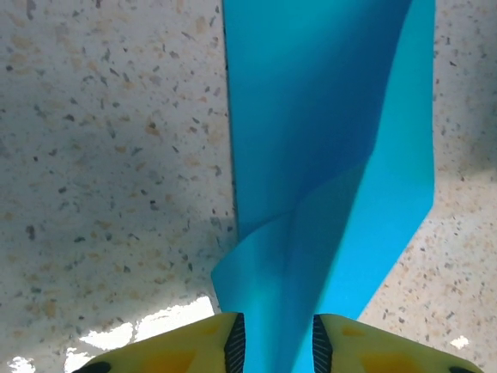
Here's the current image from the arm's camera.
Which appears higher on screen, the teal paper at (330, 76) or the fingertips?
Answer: the teal paper at (330, 76)
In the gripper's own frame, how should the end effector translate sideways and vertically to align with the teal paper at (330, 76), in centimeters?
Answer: 1.9cm to the right and 5.9cm up
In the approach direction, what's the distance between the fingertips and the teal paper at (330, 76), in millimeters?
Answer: 71mm
